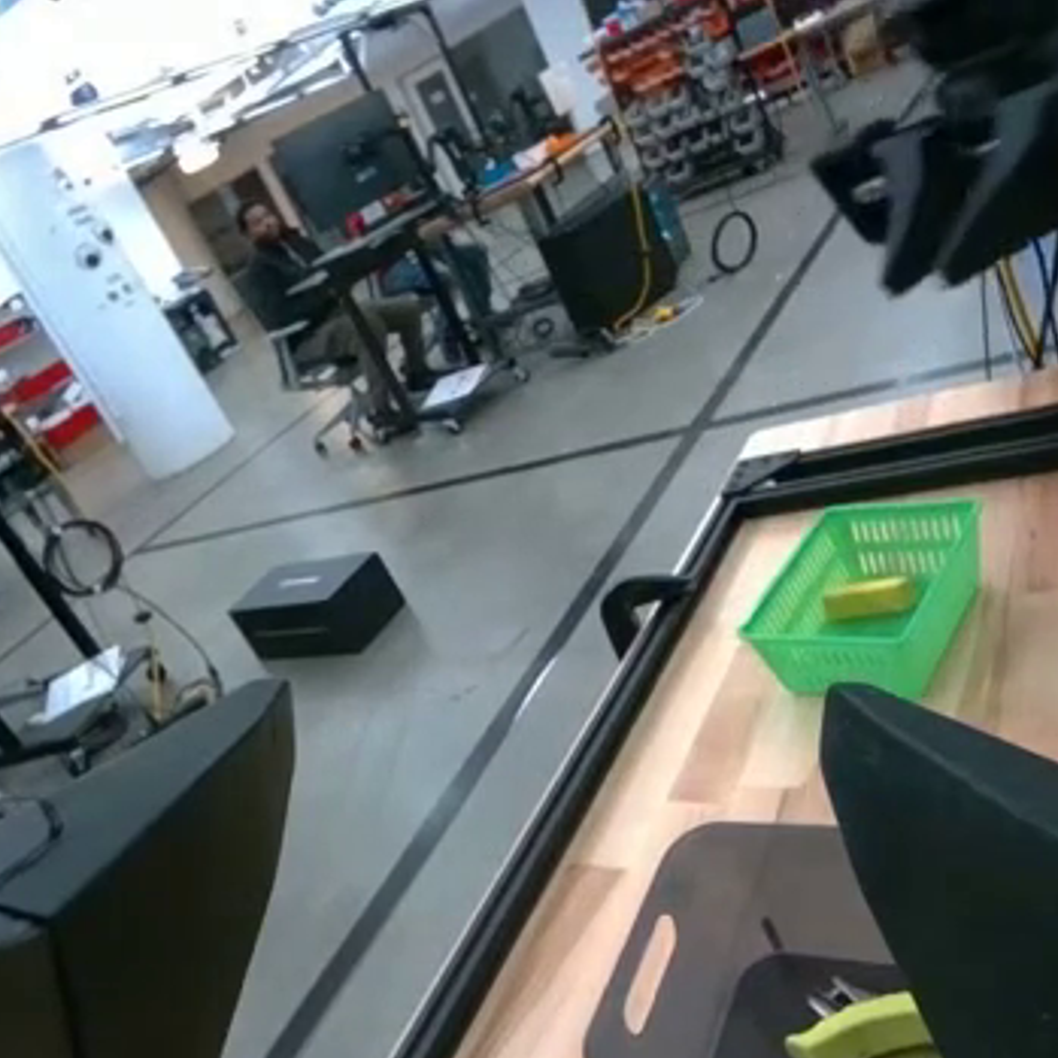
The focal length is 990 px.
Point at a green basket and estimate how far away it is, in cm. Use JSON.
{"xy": [907, 538], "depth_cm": 66.4}
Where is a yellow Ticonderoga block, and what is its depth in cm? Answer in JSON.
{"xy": [889, 595], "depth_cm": 61.4}
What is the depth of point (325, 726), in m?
2.666
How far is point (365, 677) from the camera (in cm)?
279.7
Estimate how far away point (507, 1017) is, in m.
0.508
